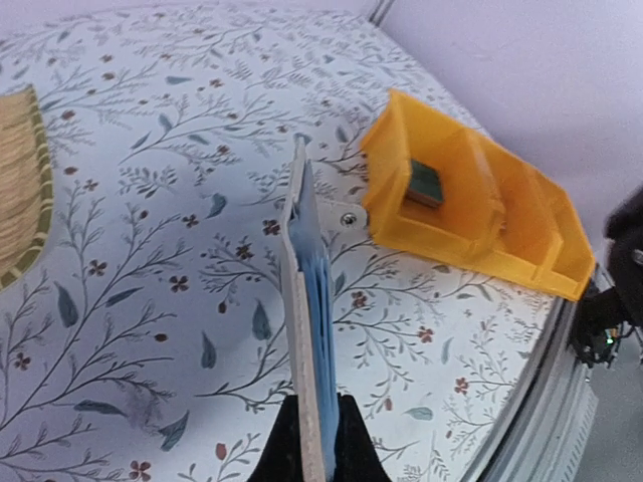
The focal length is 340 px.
1. Checking: how far is the surface at (71, 157) from my camera right now?
About 239 mm
2. How far off is the surface at (153, 287) from whoever took this picture?
About 221 mm
3. Camera-to-surface at (163, 54) range?
About 353 mm
4. which one closer to camera, the surface at (464, 108) or the surface at (502, 213)?
The surface at (502, 213)
5. Depth comparison between the surface at (72, 79) and the surface at (200, 306): which is farther?
The surface at (72, 79)
6. Measure the straight-line distance from the surface at (71, 157) to the surface at (200, 306).
About 177 mm
